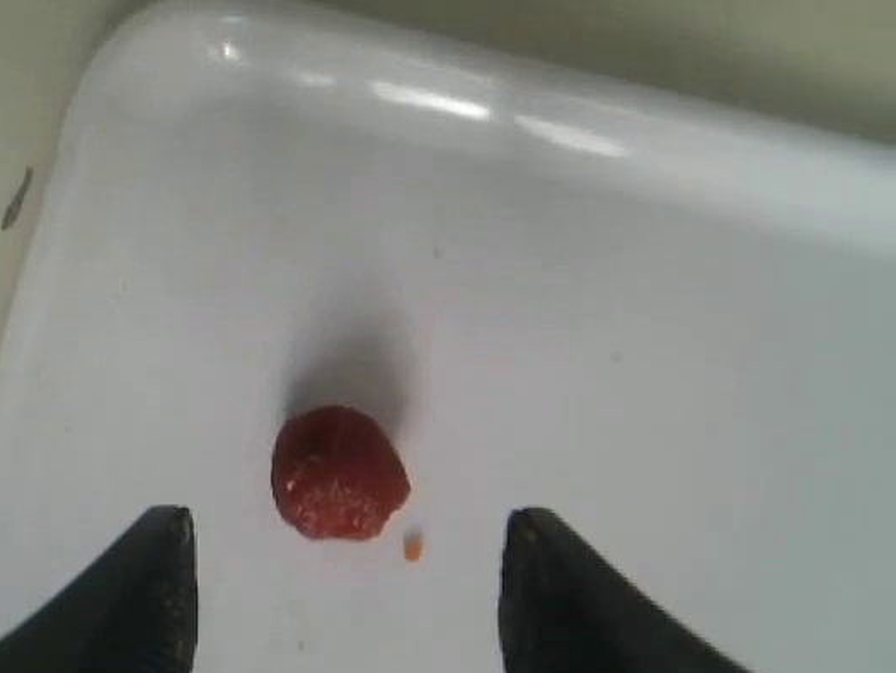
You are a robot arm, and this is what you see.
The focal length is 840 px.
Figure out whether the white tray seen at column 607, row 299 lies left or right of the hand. Right.
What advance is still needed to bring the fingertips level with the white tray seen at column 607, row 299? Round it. 0.07 m.
